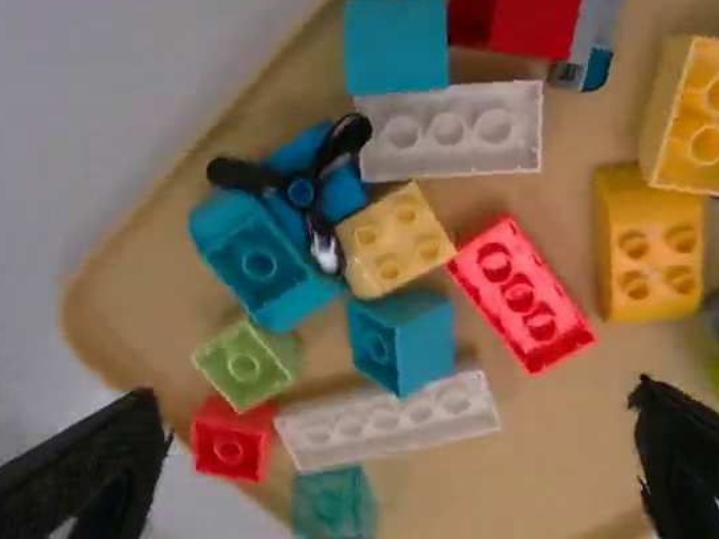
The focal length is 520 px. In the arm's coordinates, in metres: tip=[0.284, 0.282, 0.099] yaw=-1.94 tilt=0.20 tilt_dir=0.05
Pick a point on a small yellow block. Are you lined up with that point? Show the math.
Small yellow block: pixel (393, 241)
Going straight down, the gripper lands at: (421, 244)
Gap right in the picture ≈ -0.010 m
Gap up in the picture ≈ 0.000 m
Picture right, in the arm's axes = (cos(yaw), sin(yaw)) = (cos(-1.94), sin(-1.94)) = (-0.361, -0.933)
Picture up, in the arm's axes = (-sin(yaw), cos(yaw)) = (0.933, -0.361)
Move = gap right · picture right + gap up · picture up = -0.010 · (-0.361, -0.933) + 0.000 · (0.933, -0.361) = (0.004, 0.009) m
Goal = tip + move = (0.284, 0.282) + (0.004, 0.009) = (0.288, 0.291) m
Length of the move = √(0.004² + 0.009²) = 0.010 m
Lined up (within 0.02 m)? 0.010 < 0.02, so yes
